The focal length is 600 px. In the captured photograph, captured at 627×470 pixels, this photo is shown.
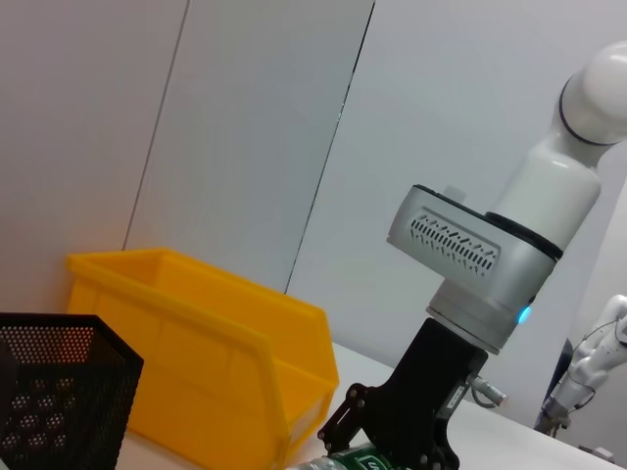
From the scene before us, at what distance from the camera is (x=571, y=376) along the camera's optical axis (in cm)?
189.3

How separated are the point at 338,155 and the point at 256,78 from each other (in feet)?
0.854

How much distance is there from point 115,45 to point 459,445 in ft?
1.728

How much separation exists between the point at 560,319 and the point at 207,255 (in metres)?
0.483

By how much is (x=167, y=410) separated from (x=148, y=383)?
0.084ft

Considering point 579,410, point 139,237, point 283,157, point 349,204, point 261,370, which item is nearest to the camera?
point 261,370

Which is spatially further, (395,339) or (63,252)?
(395,339)

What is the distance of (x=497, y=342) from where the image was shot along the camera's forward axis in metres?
0.384

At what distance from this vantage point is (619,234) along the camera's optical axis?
7.547 feet

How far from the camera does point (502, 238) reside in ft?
1.240

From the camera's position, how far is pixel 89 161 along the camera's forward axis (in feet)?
1.583

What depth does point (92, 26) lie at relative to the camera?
1.459 ft

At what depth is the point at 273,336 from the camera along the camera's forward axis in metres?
0.573

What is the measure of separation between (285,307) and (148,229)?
0.153m

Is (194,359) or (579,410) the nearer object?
(194,359)

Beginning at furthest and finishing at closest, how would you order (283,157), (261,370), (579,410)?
(579,410)
(283,157)
(261,370)

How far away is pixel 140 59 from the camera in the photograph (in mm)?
499

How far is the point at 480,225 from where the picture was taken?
0.384 meters

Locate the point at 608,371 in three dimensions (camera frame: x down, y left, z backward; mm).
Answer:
(411, -923, -1843)

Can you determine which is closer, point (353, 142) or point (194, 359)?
point (194, 359)

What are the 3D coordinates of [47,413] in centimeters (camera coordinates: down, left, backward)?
(9.4, 13.8, -32.0)

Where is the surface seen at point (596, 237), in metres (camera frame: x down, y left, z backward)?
(0.000, -0.383, -0.798)

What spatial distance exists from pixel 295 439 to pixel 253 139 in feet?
1.191
